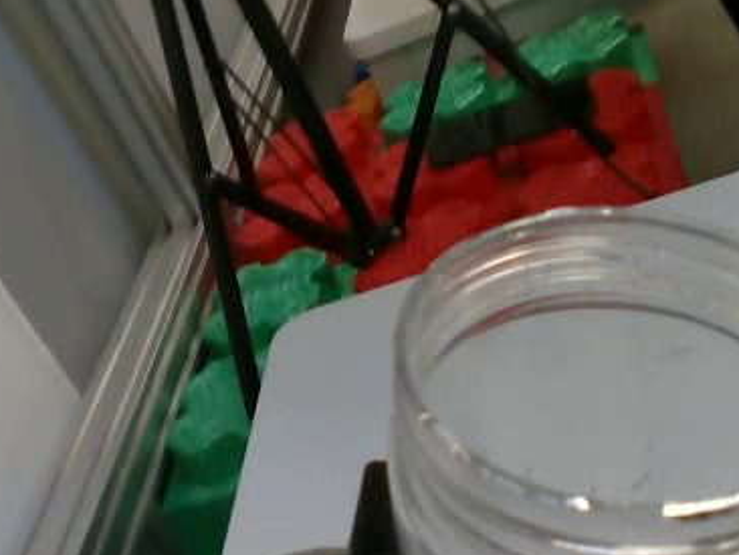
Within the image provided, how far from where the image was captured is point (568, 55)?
1.200m

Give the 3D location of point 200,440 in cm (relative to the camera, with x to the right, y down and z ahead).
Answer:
(-12.8, 12.4, 92.1)

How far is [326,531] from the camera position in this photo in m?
0.690

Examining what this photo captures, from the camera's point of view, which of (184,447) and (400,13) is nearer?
(184,447)

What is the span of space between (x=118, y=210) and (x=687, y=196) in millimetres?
558

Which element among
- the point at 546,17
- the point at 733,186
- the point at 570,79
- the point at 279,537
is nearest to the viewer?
the point at 279,537

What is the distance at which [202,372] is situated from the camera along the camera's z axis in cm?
99.6

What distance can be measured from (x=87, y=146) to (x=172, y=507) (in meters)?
0.375

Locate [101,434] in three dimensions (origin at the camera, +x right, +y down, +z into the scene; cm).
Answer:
(-20.0, 11.8, 90.7)

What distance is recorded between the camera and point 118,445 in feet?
2.926

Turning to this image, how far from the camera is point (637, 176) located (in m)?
0.972

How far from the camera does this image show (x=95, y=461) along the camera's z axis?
0.882m

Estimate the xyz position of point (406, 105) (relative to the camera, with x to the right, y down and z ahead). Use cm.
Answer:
(3.8, -17.7, 126.4)

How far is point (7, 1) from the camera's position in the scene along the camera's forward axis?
1.041 meters

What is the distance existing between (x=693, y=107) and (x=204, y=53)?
129.0 cm

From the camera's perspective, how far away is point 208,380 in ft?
3.208

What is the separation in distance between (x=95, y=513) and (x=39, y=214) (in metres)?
0.298

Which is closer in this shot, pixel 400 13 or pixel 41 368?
pixel 41 368

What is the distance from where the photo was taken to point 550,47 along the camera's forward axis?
4.037ft

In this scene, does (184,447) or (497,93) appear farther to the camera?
(497,93)

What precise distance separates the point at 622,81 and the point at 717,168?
35.54 inches

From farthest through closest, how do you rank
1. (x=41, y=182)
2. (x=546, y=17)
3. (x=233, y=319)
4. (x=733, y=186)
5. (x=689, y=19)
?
(x=689, y=19) > (x=546, y=17) > (x=41, y=182) > (x=233, y=319) > (x=733, y=186)

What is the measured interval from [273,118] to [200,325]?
40.6 centimetres
